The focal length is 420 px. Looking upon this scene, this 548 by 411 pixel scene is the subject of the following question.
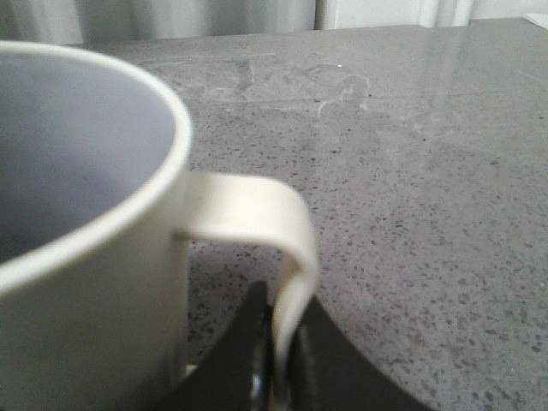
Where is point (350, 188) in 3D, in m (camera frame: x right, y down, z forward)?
(0.043, -0.004, 0.231)

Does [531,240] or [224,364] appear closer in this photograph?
[224,364]

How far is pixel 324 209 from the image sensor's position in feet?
0.70

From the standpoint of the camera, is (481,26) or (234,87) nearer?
(234,87)

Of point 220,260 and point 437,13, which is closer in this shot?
point 220,260

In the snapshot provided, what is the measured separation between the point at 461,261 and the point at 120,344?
0.524 feet

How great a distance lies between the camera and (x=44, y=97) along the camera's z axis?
3.90 inches

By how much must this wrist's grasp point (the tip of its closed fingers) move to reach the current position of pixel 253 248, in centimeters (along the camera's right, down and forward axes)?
(-1.1, -0.8, 7.2)

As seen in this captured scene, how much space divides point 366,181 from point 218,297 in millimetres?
114

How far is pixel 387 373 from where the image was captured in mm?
142

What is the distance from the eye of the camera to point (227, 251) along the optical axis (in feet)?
0.61

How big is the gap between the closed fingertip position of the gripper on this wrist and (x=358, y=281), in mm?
67

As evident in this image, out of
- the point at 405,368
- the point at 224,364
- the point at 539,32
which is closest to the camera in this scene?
the point at 224,364

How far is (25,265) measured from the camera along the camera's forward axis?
0.05m

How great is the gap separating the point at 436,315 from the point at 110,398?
126 millimetres

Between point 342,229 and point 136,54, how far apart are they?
0.995 feet

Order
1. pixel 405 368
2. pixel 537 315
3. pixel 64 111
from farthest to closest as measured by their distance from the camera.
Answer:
pixel 537 315 → pixel 405 368 → pixel 64 111

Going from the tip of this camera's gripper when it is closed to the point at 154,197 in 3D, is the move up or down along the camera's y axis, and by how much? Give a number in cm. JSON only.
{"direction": "up", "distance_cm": 3.2}

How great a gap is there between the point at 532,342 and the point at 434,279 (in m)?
0.04

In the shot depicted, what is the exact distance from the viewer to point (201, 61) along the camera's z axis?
1.300ft

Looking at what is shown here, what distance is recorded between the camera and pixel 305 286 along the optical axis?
0.08 metres

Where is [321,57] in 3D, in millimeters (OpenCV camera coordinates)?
(49, -136, 419)

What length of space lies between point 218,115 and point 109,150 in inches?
8.06

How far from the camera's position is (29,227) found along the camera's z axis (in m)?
0.12

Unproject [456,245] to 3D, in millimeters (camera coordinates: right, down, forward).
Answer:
(86, 23, 196)

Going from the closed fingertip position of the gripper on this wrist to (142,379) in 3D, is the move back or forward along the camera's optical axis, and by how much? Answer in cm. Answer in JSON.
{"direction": "back", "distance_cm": 3.3}

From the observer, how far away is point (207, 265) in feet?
0.59
